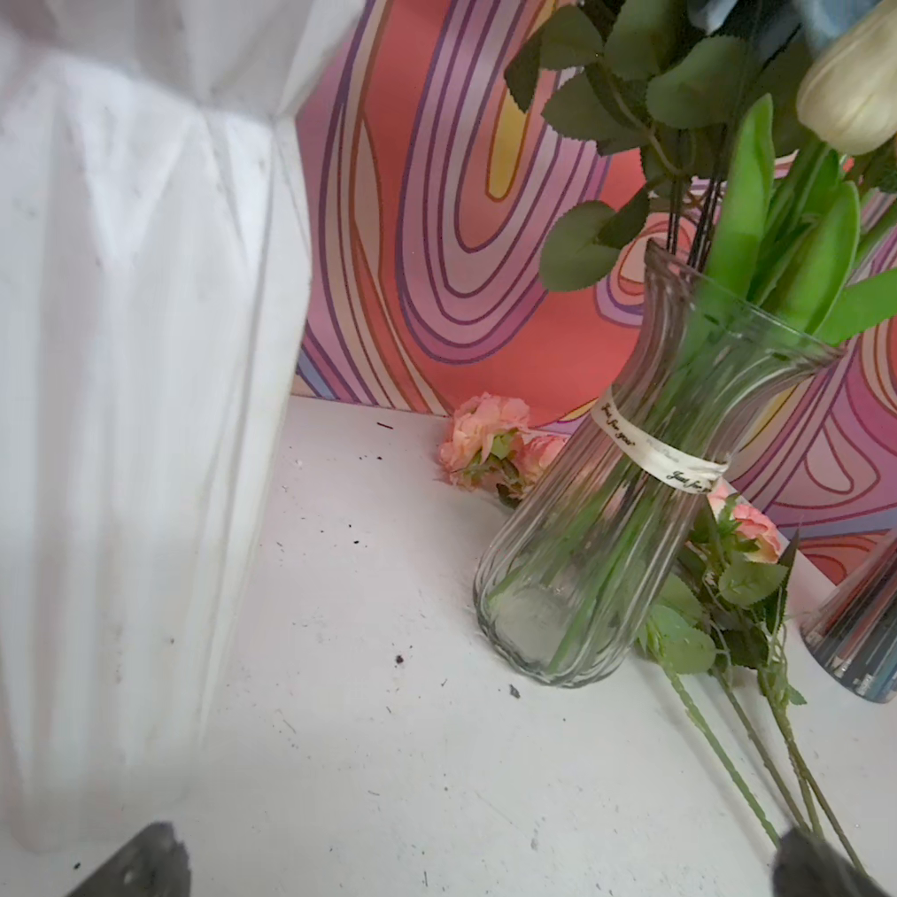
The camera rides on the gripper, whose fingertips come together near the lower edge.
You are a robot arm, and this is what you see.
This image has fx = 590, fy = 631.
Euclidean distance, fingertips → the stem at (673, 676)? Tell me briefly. About 12 in from the stem at (673, 676).
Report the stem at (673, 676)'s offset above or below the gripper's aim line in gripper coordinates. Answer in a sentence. Shift 6 in down.
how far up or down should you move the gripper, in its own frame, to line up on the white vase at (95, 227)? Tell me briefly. Around 3 in up, I think.
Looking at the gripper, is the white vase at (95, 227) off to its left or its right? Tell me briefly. Looks like left.
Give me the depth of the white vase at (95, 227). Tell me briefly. 4 in from the camera.
